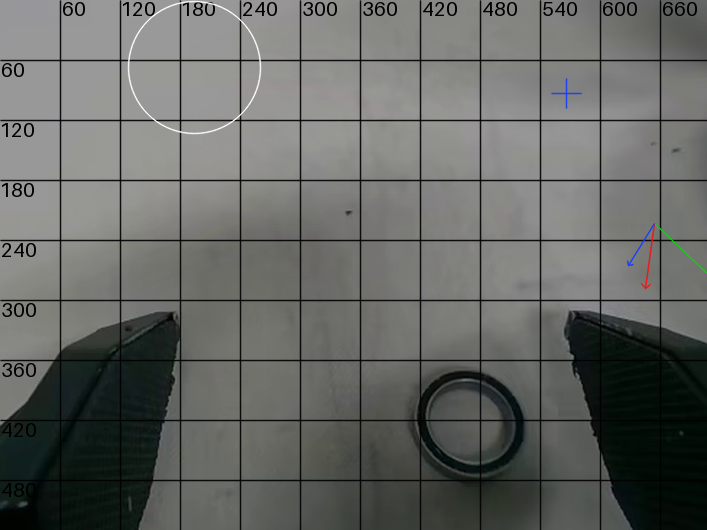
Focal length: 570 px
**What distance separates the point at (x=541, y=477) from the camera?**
3.9 inches

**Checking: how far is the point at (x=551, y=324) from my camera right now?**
4.6 inches

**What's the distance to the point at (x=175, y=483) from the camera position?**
3.8 inches

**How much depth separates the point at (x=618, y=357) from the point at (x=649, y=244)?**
1.6 inches

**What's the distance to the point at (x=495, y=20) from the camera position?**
6.8 inches

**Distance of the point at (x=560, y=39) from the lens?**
6.6 inches

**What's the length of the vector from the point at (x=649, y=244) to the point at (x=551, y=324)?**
1.3 inches

